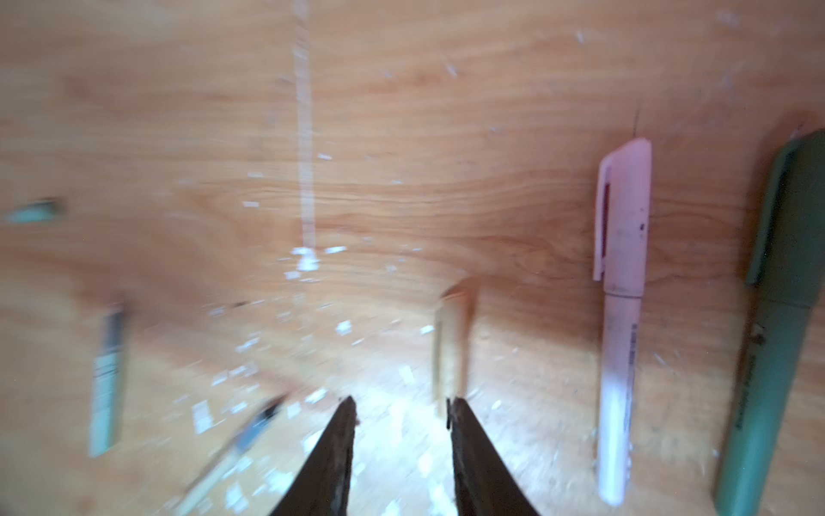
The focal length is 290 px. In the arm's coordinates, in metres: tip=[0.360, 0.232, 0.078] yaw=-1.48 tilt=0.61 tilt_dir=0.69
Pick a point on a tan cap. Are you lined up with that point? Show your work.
Tan cap: pixel (451, 353)
Going straight down, the gripper lands at: (443, 355)
Gap right in the picture ≈ 0.005 m
Gap up in the picture ≈ 0.002 m
Picture right, in the arm's axes = (cos(yaw), sin(yaw)) = (cos(-1.48), sin(-1.48)) = (0.091, -0.996)
Picture up, in the arm's axes = (-sin(yaw), cos(yaw)) = (0.996, 0.091)
Move = gap right · picture right + gap up · picture up = 0.005 · (0.091, -0.996) + 0.002 · (0.996, 0.091) = (0.002, -0.005) m
Target = tip + move = (0.360, 0.232) + (0.002, -0.005) = (0.362, 0.227) m
Distance to move = √(0.002² + (-0.005)²) = 0.005 m
Lined up (within 0.02 m)? 0.005 < 0.02, so yes
